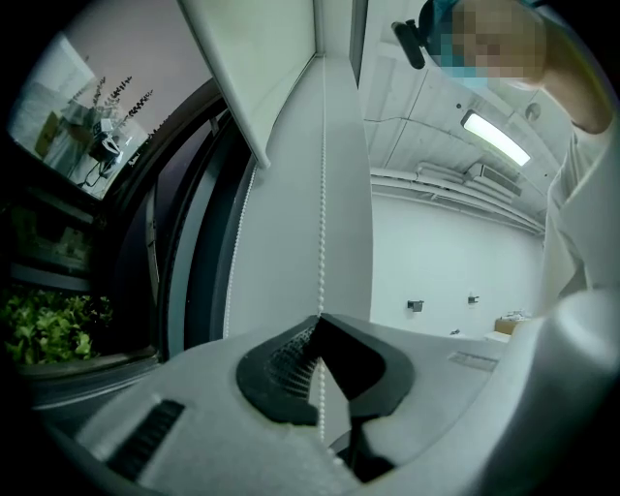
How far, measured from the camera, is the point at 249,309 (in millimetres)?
199

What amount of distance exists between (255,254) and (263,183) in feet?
0.438

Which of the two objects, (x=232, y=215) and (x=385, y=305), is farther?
(x=385, y=305)

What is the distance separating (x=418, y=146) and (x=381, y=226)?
1.106 meters

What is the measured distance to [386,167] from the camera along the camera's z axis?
1.746m

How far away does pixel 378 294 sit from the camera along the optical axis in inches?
63.73

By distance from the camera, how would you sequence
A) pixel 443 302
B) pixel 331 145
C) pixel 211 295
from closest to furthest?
pixel 211 295 < pixel 331 145 < pixel 443 302

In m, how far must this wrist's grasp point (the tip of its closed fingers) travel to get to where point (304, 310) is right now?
0.097

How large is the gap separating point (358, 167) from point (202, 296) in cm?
34.8

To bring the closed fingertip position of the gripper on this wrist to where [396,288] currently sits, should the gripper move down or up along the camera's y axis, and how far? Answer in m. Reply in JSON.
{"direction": "down", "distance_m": 0.461}

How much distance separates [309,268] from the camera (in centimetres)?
21.6

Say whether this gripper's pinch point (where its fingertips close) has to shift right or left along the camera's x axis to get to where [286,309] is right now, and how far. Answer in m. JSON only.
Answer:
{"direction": "left", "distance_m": 0.045}

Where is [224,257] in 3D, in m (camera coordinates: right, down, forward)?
(-0.133, 0.016, 0.201)

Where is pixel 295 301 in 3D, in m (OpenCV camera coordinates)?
(-0.023, 0.080, 0.203)

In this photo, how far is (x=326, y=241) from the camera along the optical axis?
221 millimetres

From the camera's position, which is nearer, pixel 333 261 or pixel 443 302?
pixel 333 261

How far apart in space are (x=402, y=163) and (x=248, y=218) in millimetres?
2167

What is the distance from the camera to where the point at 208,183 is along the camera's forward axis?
189 millimetres

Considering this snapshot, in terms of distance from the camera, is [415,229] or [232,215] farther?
[415,229]

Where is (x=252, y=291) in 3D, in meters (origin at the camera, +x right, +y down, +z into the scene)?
(-0.091, 0.068, 0.209)

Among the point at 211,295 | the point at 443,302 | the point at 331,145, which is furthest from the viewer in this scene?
the point at 443,302

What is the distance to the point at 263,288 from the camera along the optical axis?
0.691ft

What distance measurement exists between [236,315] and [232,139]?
1.039 feet

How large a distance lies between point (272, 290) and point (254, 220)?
121 millimetres

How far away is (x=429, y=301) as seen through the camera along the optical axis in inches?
59.89

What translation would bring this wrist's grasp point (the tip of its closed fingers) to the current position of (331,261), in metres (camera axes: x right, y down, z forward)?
(0.021, -0.032, 0.104)

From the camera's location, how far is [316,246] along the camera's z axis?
22.3cm
